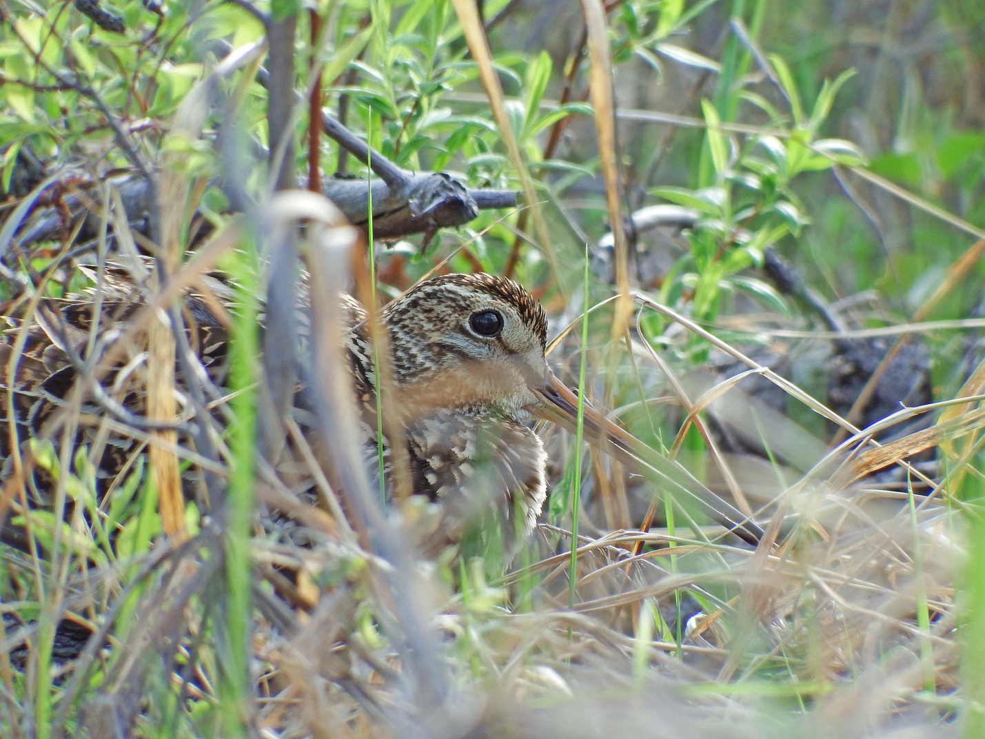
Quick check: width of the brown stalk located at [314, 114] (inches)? 0.1 inches
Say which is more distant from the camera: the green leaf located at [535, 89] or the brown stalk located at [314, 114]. the green leaf
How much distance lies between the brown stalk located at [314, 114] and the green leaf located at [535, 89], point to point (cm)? 10.2 centimetres
